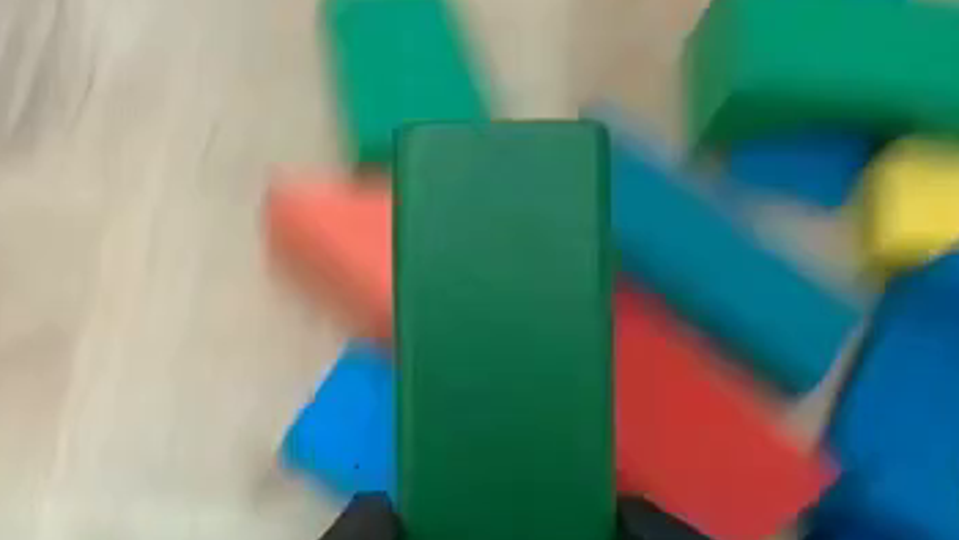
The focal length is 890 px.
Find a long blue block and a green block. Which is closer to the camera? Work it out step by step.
Long blue block: pixel (741, 294), depth ≈ 18.0 cm
Green block: pixel (502, 185), depth ≈ 9.7 cm
Depths: 9.7 < 18.0
Closer: green block
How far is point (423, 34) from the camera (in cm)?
19.0
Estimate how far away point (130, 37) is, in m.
0.19
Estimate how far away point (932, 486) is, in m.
0.16
